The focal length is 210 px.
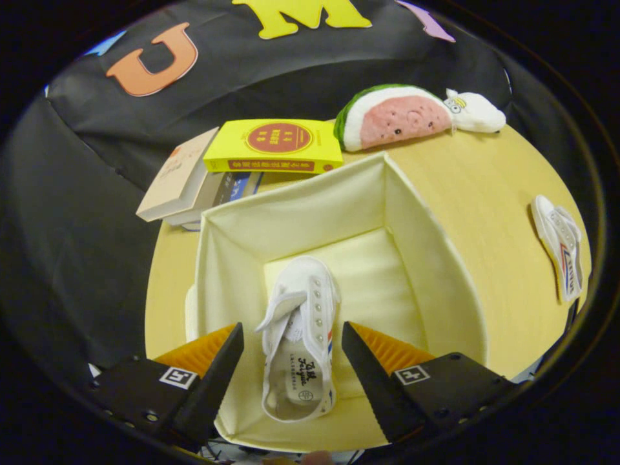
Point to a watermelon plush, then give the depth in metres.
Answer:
(394, 116), 0.325 metres

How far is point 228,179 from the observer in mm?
398

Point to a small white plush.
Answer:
[475, 111]

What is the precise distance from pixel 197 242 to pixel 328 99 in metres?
0.621

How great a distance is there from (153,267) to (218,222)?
36.7 cm

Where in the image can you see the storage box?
(433, 258)

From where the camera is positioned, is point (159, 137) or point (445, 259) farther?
point (159, 137)

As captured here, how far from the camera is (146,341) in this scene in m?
0.286

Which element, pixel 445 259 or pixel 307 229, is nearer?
pixel 445 259

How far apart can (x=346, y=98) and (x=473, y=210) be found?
555 mm

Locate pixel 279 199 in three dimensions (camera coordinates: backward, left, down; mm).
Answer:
(-199, 29, -37)

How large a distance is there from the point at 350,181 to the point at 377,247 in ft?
0.423

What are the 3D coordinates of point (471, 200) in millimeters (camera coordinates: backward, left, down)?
(-281, -288, -66)

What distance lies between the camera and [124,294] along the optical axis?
0.489m

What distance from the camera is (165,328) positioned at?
29.8 centimetres

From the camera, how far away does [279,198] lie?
19.8cm

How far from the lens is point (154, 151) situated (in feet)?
1.821

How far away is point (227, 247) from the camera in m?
0.233

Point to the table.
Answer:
(484, 187)

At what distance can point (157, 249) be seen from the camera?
0.442 m

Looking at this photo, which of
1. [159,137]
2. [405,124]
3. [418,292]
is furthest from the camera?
[159,137]
